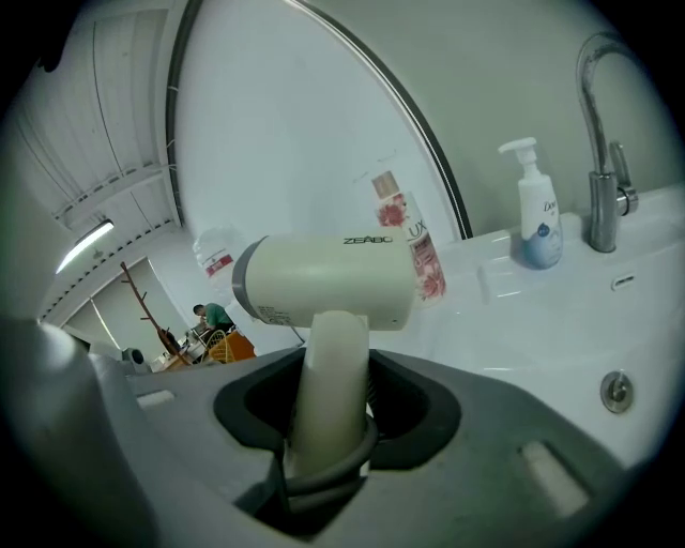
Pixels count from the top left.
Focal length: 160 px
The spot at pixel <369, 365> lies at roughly 8.1 cm from the camera.
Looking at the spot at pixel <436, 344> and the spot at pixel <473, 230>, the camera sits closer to the spot at pixel <436, 344>.
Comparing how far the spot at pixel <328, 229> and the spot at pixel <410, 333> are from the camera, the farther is the spot at pixel <328, 229>.
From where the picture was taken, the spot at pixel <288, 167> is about 38.5 cm away.
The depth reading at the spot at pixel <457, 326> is 18.5 cm.
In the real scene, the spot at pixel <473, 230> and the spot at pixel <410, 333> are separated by 31.7 cm, point to point.
